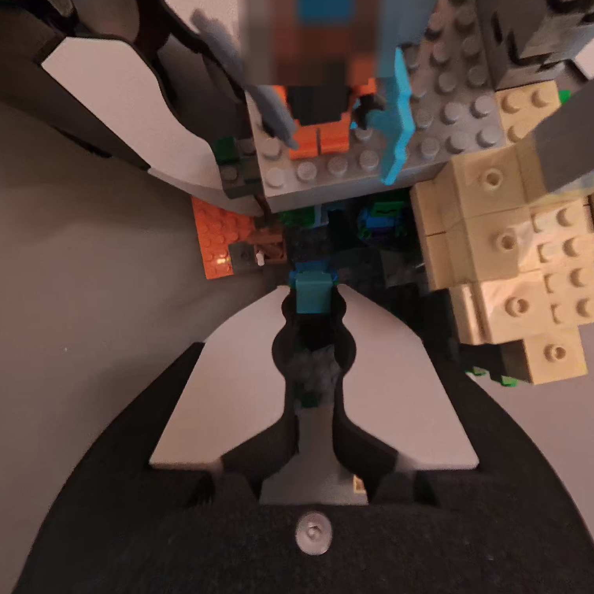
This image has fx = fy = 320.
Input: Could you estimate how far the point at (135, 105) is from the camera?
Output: About 0.123 m
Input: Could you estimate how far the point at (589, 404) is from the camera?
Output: About 0.165 m
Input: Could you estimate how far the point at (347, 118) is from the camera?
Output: About 0.074 m
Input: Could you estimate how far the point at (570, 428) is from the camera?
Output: About 0.165 m
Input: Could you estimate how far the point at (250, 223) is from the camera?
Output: About 0.180 m
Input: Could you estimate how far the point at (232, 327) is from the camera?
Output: About 0.102 m
